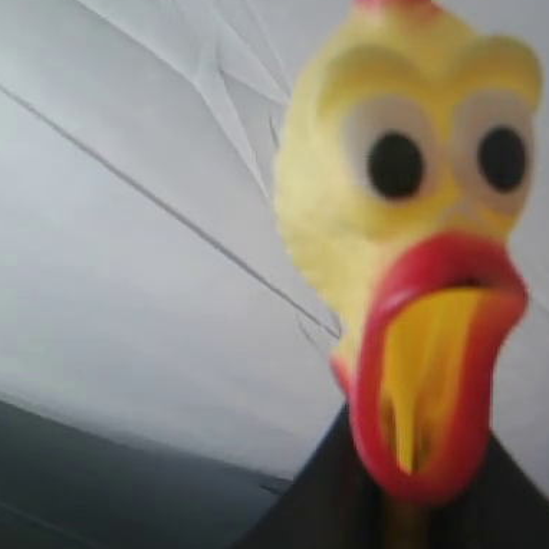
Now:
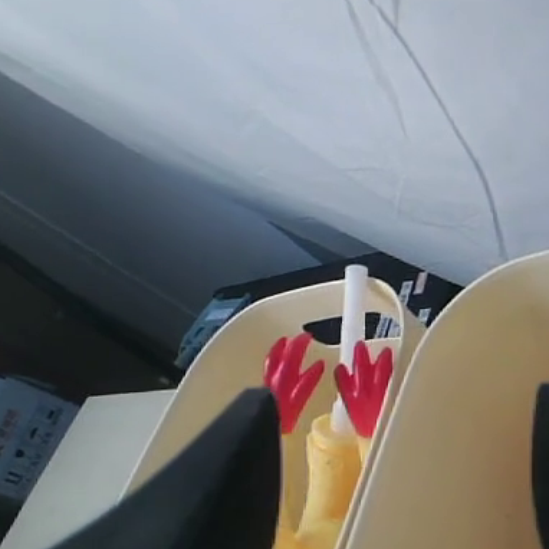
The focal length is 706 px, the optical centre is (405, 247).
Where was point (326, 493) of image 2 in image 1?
out of view
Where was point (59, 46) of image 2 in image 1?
[65, 387]
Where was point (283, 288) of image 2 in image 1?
hidden
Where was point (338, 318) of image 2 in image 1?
out of view
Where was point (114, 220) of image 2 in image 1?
[108, 511]
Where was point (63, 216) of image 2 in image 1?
[58, 515]
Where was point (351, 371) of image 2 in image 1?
out of view
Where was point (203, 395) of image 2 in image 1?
out of view
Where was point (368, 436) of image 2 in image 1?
out of view
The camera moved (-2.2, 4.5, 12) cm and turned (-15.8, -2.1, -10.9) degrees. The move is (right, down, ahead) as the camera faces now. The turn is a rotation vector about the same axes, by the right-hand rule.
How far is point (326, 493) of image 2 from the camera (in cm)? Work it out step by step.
Match in image 1: out of view, so can't triangulate
Estimated depth ≈ 35.5 cm
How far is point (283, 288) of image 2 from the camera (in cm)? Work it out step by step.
Match in image 1: hidden, so can't triangulate
Estimated depth ≈ 110.3 cm
